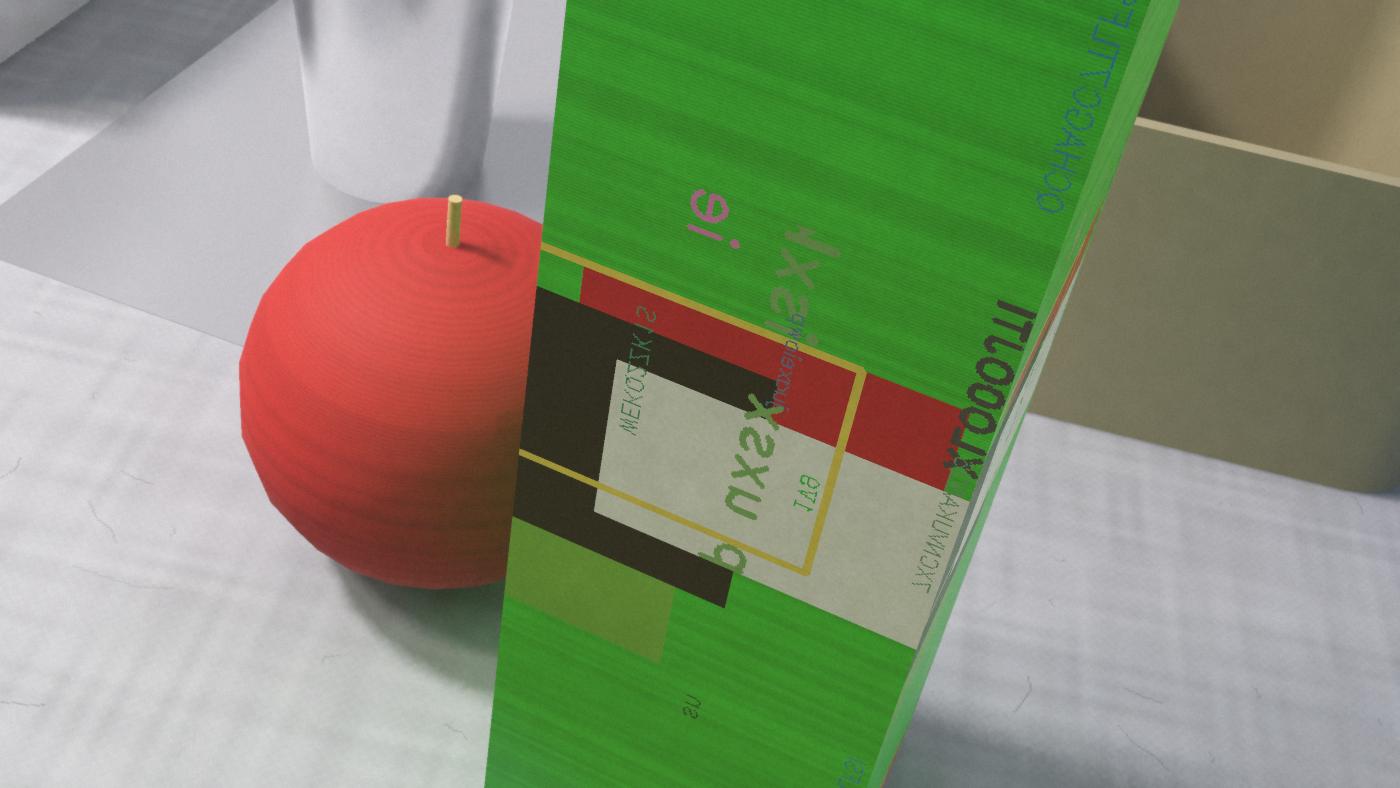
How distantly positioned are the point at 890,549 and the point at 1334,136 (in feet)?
1.183

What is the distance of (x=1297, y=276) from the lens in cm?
36.8

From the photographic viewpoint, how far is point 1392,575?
1.252ft

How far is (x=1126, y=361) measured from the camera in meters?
0.392

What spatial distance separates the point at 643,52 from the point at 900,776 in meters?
0.183

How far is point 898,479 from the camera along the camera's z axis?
0.651ft

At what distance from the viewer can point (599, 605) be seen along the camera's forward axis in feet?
0.771

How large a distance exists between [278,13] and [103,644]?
0.259 meters

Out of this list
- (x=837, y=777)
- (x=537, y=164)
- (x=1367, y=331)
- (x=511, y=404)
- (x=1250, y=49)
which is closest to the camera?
(x=837, y=777)

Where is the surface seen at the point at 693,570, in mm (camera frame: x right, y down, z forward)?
(-1, 25, 223)

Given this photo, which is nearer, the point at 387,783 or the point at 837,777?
the point at 837,777

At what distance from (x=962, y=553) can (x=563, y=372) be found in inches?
2.69

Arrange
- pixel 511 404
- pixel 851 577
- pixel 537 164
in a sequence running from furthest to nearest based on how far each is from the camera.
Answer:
1. pixel 537 164
2. pixel 511 404
3. pixel 851 577

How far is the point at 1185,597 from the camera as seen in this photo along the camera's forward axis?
365mm

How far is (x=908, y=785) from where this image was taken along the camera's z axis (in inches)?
12.33

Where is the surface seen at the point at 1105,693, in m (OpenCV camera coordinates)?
(0.086, 0.064, 0.339)

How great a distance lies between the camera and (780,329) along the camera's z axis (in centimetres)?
19.3

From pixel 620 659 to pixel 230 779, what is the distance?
95 mm

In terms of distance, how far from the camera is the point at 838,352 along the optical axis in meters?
0.191

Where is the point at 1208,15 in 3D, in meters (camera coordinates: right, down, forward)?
(0.156, -0.116, 0.489)

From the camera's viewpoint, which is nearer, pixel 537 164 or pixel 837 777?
pixel 837 777

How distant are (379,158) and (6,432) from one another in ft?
0.403

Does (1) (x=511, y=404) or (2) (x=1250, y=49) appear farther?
(2) (x=1250, y=49)
